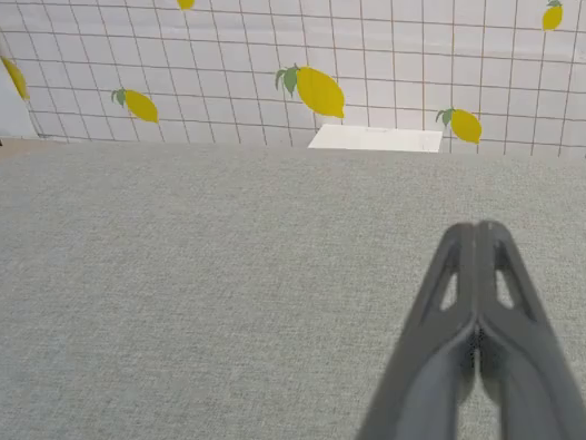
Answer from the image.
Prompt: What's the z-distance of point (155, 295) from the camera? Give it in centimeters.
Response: 32.1 cm

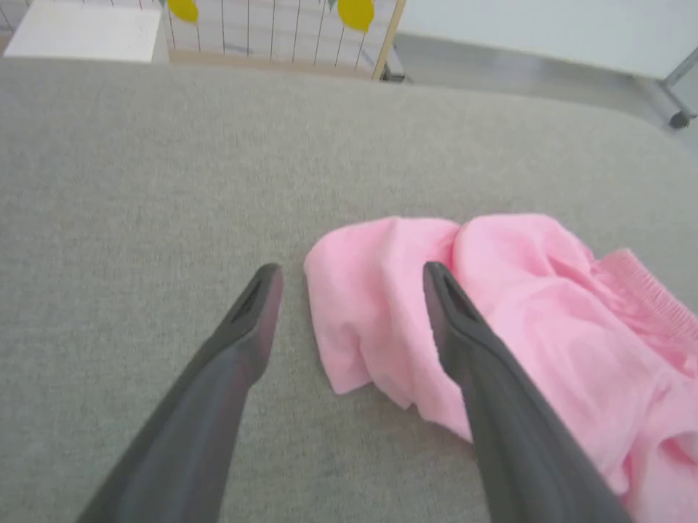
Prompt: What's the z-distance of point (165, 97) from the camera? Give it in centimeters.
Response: 25.0 cm

